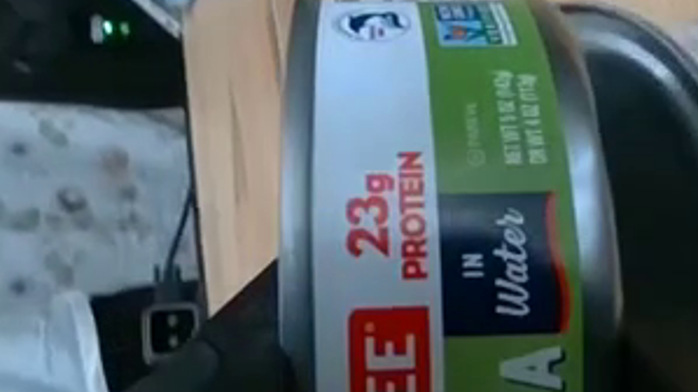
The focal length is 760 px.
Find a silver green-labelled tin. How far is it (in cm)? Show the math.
Location: (451, 281)
Edge pixels: (281, 274), (615, 274)
Apparent size = 615 - 281 = 334 px
Actual size ≈ 3.3 cm
Depth = focal length × actual size / apparent size = 760 × 3.3 / 334 = 7.5 cm
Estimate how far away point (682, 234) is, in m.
0.116
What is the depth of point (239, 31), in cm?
62.9
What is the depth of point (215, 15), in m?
0.691
